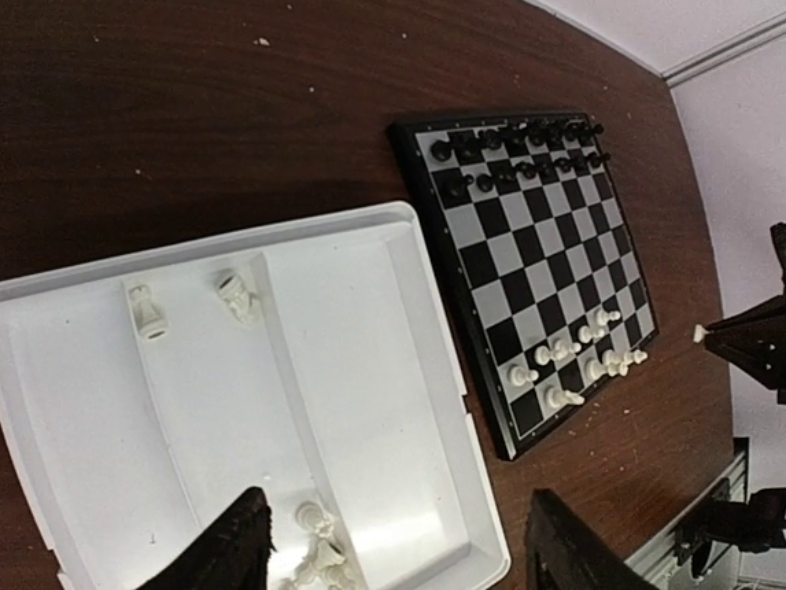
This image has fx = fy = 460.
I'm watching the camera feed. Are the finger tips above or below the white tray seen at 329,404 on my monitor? The finger tips appear below the white tray seen at 329,404 in the photo.
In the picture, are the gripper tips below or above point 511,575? The gripper tips appear above point 511,575 in the picture.
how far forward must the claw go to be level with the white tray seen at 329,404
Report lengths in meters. 0.164 meters ahead.
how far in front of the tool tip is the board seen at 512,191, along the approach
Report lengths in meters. The board seen at 512,191: 0.326 meters.
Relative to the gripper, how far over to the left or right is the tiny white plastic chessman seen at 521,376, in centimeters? It's 9.6 centimeters to the right.
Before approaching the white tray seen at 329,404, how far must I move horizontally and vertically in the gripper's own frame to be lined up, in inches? The gripper should go 1.8 inches to the left and 4.2 inches down.
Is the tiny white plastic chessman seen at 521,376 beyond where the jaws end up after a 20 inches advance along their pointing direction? no
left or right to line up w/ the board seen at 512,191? Right, that's it.
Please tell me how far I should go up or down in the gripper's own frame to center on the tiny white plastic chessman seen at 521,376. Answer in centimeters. Move 13.1 centimeters down.
